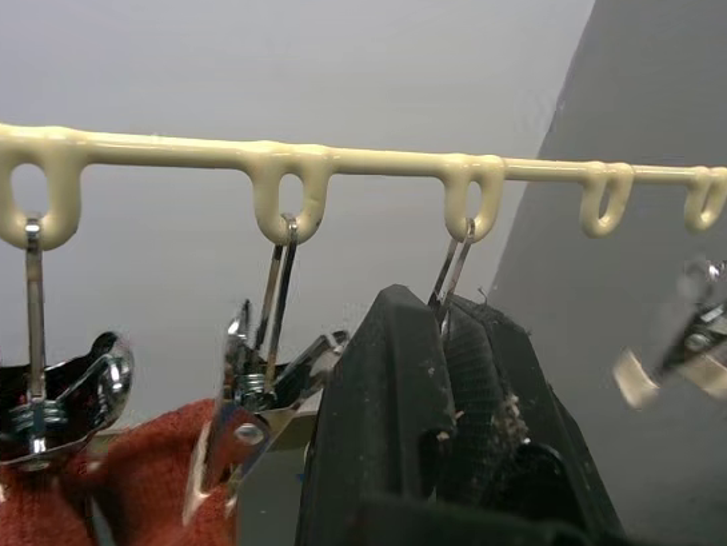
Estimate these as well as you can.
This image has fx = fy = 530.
Q1. distance from camera to pixel x=142, y=148? No need to be exact.
A1. 11 cm

Q2. depth from camera for pixel x=390, y=51
No need to be exact.
A2. 73 cm

Q3. I need the actual distance from pixel x=142, y=148 to pixel x=47, y=80, not the on-screen one. No need to be exact.
A3. 64 cm

Q4. I'd like to know which is nearer the camera: pixel x=47, y=80 or pixel x=30, y=230.
A4. pixel x=30, y=230

Q5. Pixel x=484, y=350 or pixel x=112, y=34, which one's closer?
A5. pixel x=484, y=350

